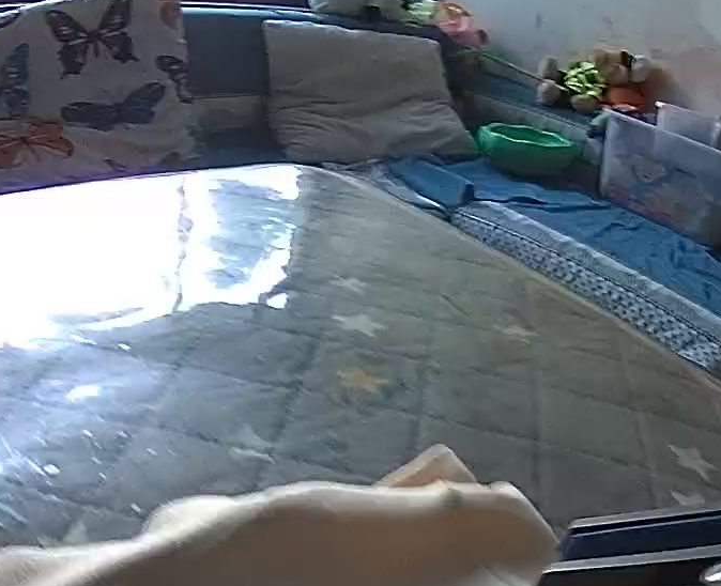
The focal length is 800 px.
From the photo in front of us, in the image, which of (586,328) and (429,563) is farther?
(586,328)

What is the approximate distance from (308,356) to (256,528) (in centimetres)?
16.9

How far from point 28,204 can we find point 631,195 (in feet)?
5.896

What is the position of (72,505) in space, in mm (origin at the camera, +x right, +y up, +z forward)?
(-102, -71, 259)

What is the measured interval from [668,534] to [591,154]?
2.136m

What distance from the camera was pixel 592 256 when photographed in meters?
1.654

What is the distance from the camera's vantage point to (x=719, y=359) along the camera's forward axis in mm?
1370

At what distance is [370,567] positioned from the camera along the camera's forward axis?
0.741ft

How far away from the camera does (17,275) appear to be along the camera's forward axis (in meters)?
0.429

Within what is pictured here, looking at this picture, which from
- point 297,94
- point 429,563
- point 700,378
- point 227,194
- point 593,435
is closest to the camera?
point 429,563

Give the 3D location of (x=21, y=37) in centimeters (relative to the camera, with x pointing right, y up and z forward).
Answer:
(-77.3, 62.3, 167.0)

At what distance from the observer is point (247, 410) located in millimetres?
333

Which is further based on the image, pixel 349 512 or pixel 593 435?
pixel 593 435

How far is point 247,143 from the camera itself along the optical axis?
83.79 inches

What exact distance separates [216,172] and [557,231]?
1.245m

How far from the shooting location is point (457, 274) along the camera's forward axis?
20.46 inches

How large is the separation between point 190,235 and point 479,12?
8.225ft

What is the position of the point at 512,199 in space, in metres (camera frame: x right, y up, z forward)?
(0.370, 0.237, 1.929)

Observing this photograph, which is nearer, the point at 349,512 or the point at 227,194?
the point at 349,512

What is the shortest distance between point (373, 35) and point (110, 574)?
2.254m

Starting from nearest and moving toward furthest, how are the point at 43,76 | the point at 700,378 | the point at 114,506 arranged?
1. the point at 114,506
2. the point at 700,378
3. the point at 43,76

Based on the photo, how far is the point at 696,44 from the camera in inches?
83.08

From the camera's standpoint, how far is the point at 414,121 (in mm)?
2265
